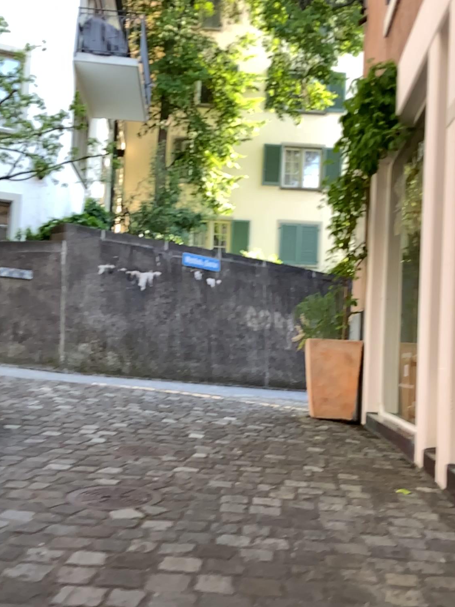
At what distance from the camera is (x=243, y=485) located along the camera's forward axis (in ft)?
7.61

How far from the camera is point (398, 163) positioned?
187 inches

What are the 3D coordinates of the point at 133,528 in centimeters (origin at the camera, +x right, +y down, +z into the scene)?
(-26, 62, 176)

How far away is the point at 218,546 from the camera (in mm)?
1644

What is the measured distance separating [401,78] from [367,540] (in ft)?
9.60

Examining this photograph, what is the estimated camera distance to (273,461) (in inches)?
110

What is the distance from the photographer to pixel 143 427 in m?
3.52

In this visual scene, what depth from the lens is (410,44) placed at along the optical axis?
3.58 meters

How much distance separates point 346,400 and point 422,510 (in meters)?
2.84

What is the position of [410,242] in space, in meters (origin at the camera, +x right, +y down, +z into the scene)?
(1.40, -0.47, 4.88)

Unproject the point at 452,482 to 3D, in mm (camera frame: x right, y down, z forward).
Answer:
(845, 671, 2358)

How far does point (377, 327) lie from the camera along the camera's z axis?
490cm

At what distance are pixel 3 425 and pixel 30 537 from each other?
5.69 feet

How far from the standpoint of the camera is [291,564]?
60.4 inches

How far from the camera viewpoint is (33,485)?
2.17 metres

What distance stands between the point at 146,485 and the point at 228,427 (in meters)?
1.45
